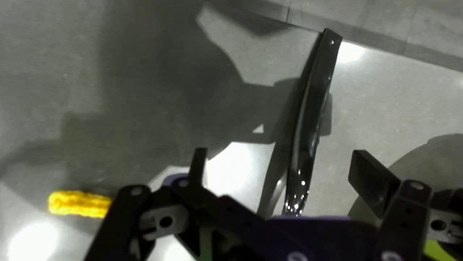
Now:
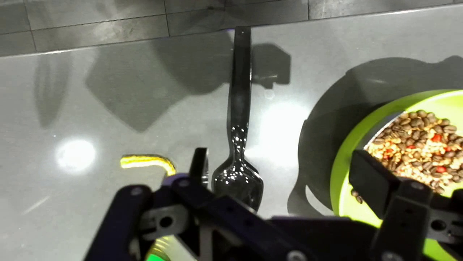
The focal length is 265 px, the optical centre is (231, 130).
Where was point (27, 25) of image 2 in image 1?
out of view
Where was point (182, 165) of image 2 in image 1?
hidden
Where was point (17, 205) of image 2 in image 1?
out of view
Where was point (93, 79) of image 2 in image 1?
[44, 27]
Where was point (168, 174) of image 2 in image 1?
hidden
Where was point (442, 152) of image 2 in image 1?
out of view
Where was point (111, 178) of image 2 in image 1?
[16, 226]
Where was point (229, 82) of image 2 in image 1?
[285, 109]
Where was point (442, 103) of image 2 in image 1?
out of view
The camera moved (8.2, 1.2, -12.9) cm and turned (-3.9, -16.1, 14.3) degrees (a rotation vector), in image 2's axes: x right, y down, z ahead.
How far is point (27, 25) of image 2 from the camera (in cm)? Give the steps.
Same point in image 1: out of view, so can't triangulate
Depth by eye ≈ 115.5 cm
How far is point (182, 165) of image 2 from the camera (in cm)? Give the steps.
Same point in image 1: hidden, so can't triangulate
Depth by eye ≈ 31.7 cm
